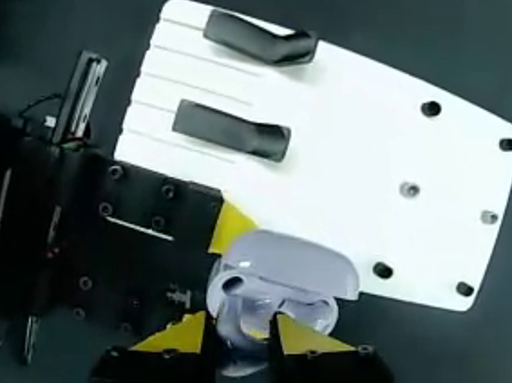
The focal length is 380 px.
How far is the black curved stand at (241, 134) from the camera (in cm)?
22.3
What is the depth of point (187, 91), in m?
0.246
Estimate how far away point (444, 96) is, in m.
0.252
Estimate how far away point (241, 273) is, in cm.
11.8
